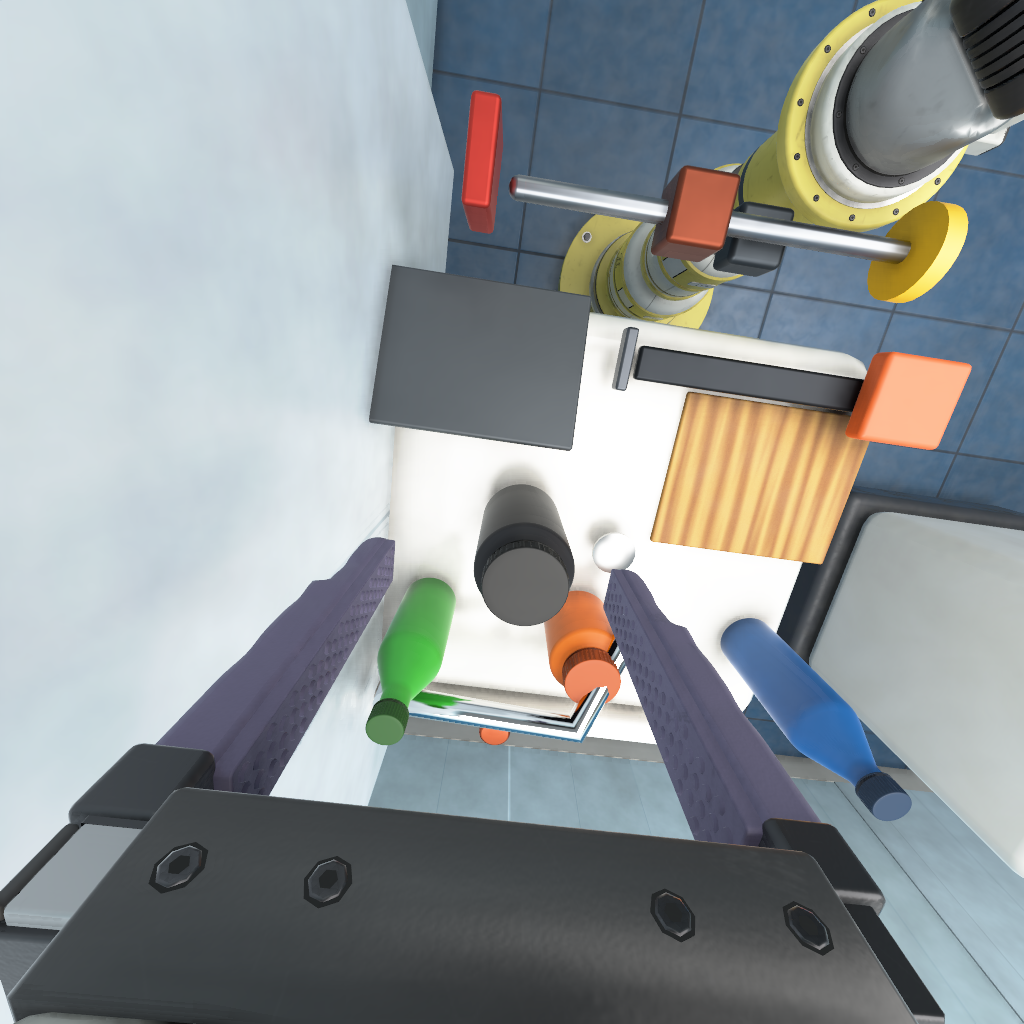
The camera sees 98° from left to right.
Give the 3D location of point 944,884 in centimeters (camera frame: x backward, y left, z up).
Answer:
(-133.4, -130.9, -112.7)

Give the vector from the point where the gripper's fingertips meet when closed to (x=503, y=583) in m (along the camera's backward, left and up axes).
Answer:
(-0.199, 0.003, -0.036)

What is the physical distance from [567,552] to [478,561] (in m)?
0.079

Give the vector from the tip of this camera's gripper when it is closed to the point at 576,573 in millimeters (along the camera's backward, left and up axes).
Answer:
(-394, -86, -55)

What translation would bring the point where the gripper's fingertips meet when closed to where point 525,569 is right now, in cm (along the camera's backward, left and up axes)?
(-19.5, -1.5, -2.4)

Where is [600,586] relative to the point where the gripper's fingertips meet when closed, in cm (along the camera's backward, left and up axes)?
(-39.9, -11.7, -7.2)

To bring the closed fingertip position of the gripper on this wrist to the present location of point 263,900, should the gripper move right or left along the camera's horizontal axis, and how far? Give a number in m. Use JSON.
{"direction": "left", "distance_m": 0.021}

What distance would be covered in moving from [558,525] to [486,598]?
103mm

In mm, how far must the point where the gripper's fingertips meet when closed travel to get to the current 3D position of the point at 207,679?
158

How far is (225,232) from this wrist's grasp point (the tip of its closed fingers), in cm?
17.9

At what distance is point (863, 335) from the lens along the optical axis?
4.190 feet

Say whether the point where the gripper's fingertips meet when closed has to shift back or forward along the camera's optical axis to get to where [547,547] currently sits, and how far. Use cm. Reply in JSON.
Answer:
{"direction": "forward", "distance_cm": 20.1}

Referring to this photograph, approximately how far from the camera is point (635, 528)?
1.778ft

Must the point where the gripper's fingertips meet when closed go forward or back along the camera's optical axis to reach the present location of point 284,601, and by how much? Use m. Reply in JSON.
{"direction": "forward", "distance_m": 0.114}

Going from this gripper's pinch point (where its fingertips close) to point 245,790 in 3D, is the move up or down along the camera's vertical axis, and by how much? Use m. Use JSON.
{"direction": "down", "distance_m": 0.021}

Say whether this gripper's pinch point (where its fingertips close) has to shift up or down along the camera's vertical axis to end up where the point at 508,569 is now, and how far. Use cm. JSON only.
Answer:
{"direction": "down", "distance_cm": 2.4}

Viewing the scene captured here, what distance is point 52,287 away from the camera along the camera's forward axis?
0.383 ft

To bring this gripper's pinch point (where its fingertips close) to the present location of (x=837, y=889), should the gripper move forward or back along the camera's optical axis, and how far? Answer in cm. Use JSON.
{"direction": "back", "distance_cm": 10.5}

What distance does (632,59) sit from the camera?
1085 mm

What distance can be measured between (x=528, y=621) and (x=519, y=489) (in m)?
0.168
